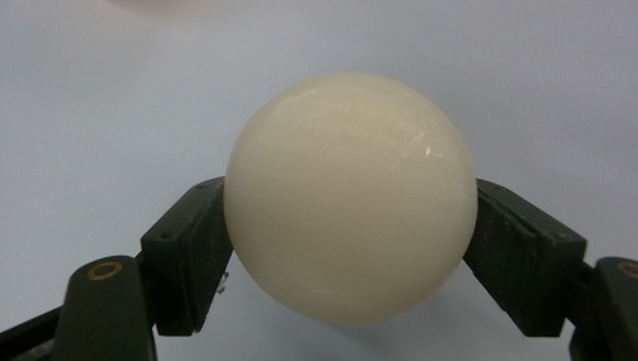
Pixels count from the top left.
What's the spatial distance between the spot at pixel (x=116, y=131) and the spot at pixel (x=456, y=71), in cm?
15.5
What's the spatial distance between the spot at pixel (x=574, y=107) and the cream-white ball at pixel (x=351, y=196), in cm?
11.2
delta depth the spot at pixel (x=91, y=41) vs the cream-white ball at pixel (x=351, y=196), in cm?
8.4
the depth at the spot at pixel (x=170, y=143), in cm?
14.8
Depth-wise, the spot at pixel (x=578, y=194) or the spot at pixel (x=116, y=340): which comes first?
spot at pixel (x=116, y=340)
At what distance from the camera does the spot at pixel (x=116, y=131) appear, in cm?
15.3
